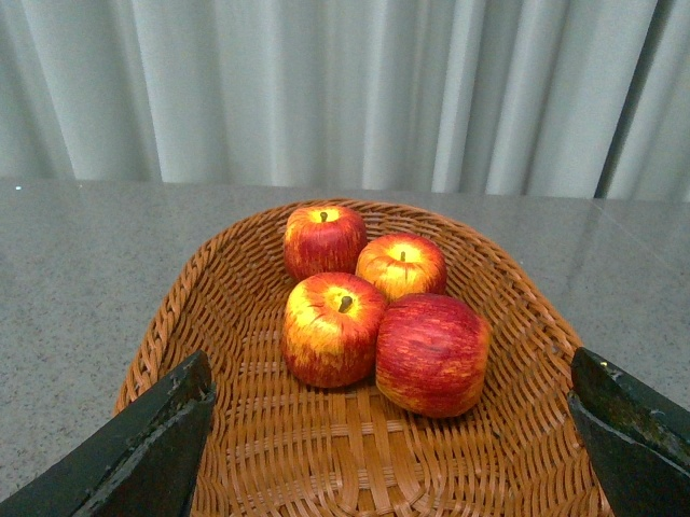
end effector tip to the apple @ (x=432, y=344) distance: 5.1 in.
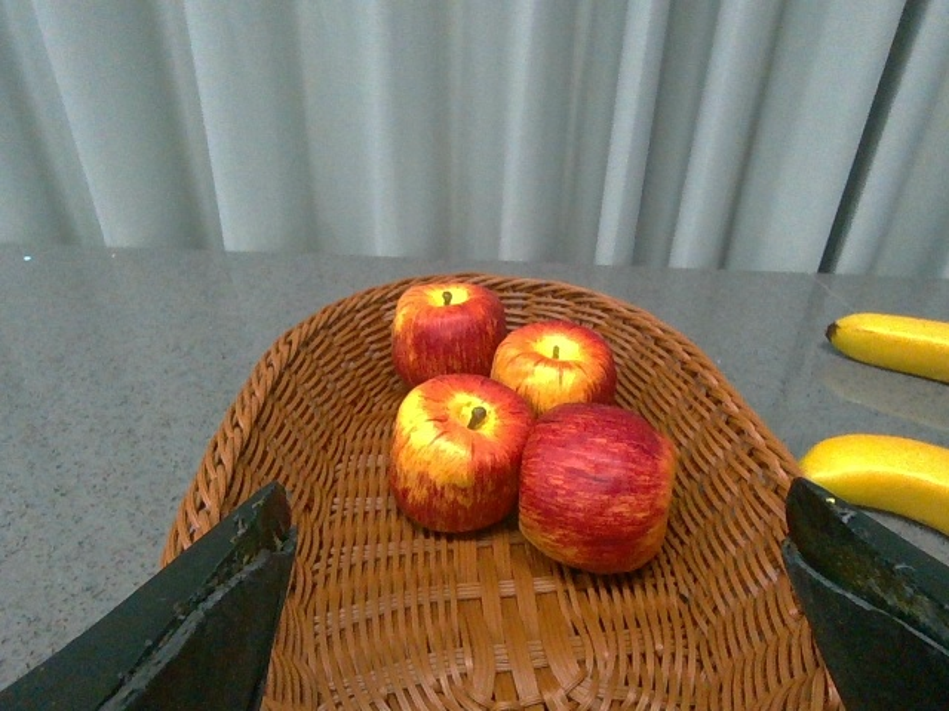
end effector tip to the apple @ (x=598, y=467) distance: 5.2 in.
